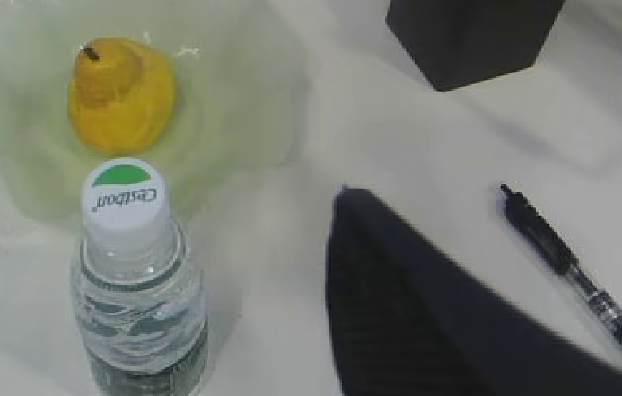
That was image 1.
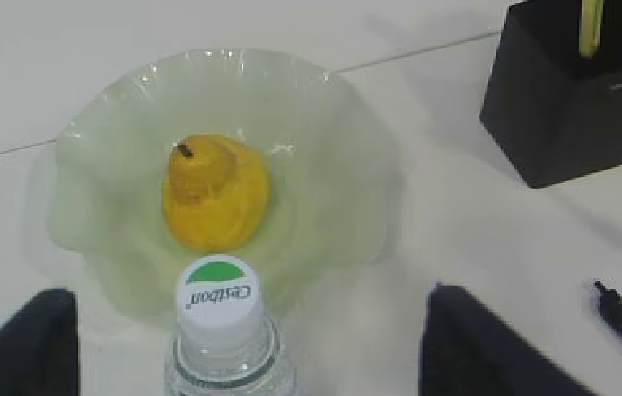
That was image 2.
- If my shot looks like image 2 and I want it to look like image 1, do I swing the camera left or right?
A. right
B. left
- A.
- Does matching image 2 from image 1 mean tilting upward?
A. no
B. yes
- B.
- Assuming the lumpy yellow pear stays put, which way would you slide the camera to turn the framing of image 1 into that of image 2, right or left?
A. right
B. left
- B.
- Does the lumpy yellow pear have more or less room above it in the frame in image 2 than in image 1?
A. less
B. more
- B.
